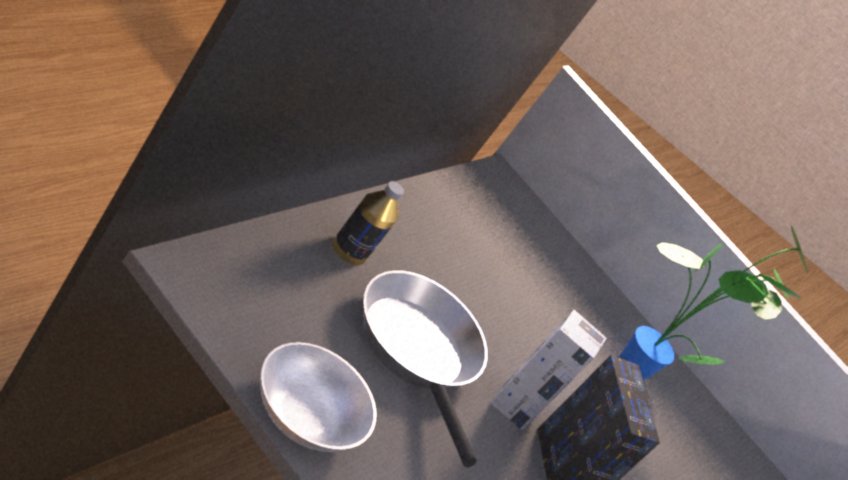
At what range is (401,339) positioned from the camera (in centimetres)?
220.9

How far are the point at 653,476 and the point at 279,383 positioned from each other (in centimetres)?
74.6

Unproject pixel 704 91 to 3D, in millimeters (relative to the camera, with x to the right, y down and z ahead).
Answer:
(1130, -598, 5314)

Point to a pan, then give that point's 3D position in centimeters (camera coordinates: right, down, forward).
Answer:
(425,340), at (0.3, 17.1, 224.1)

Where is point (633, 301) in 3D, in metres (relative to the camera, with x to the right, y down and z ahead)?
(0.427, 0.125, 2.685)

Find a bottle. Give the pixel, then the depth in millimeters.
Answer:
[368,224], 2224 millimeters

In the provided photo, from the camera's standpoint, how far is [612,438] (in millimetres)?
2052

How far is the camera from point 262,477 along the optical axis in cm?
306.1

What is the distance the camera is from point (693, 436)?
248.4 centimetres

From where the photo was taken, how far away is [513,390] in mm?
2197

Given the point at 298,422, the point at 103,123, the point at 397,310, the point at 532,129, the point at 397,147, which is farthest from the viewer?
the point at 103,123

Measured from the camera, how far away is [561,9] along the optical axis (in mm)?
2534

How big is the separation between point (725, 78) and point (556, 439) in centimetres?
337.0

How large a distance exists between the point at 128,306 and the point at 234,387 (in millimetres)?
443

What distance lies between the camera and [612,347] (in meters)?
2.540

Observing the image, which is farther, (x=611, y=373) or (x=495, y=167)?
(x=495, y=167)

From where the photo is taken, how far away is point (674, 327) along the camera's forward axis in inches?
95.90

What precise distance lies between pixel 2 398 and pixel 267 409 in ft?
2.091

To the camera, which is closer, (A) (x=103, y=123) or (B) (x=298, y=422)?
(B) (x=298, y=422)
